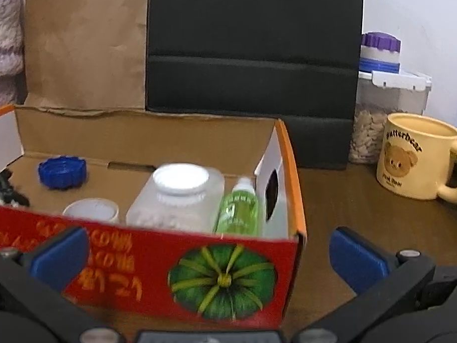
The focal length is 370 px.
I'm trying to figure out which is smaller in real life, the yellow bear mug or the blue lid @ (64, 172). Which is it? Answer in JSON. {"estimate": "blue lid"}
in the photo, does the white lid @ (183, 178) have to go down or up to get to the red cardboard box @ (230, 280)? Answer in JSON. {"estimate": "down"}
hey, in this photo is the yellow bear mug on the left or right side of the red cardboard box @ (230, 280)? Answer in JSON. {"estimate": "right"}
